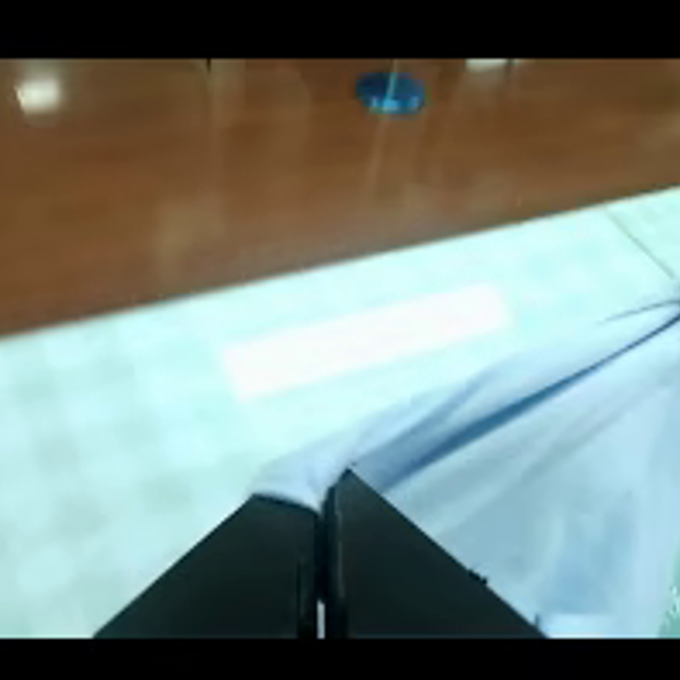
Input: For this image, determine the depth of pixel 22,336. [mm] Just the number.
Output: 831
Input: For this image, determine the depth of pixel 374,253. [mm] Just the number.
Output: 1006
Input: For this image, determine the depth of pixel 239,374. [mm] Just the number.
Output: 842
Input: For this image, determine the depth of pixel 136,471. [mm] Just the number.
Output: 747
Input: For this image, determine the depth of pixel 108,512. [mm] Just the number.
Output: 714
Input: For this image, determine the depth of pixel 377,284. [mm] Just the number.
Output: 964
